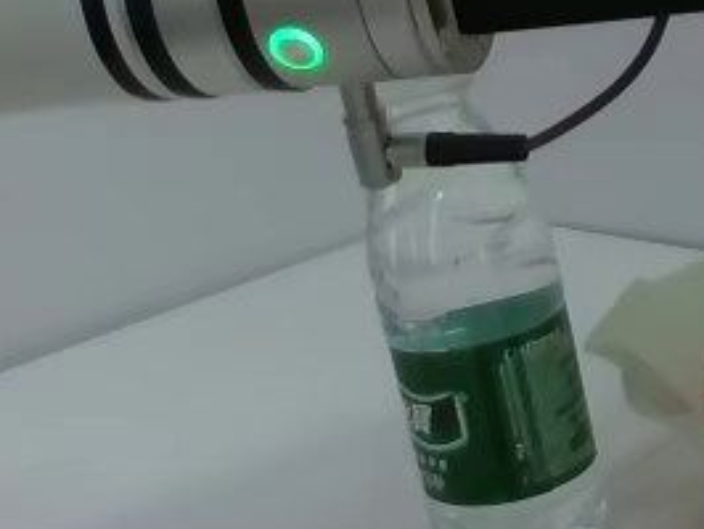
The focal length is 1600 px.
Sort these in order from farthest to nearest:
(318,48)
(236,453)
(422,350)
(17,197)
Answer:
(17,197), (236,453), (422,350), (318,48)

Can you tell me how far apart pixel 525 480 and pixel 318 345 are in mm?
322

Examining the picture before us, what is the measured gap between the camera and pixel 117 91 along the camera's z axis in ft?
1.344

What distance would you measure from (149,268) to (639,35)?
32.5cm

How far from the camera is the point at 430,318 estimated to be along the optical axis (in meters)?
0.496

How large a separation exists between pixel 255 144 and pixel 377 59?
1.942 ft

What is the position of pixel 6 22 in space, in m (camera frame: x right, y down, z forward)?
(-0.086, -0.061, 0.402)

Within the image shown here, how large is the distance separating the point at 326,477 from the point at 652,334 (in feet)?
0.497

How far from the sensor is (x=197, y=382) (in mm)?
806

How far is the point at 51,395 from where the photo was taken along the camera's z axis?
84.3 centimetres

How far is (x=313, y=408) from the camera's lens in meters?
0.725

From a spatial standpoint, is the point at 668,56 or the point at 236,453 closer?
the point at 236,453

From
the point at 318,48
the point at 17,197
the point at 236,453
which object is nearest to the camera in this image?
the point at 318,48

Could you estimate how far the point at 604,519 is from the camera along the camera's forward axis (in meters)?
0.531

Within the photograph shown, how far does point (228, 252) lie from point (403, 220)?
19.29 inches

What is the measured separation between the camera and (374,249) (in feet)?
1.672

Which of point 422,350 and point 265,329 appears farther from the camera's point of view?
point 265,329

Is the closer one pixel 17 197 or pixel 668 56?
pixel 668 56

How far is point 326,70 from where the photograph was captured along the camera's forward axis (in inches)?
15.37

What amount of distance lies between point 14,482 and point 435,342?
301 millimetres

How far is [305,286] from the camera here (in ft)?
3.043

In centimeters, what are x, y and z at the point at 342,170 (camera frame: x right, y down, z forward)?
(-0.6, -5.9, 100.0)

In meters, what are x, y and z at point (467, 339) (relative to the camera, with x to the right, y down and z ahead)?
(0.035, 0.023, 0.493)
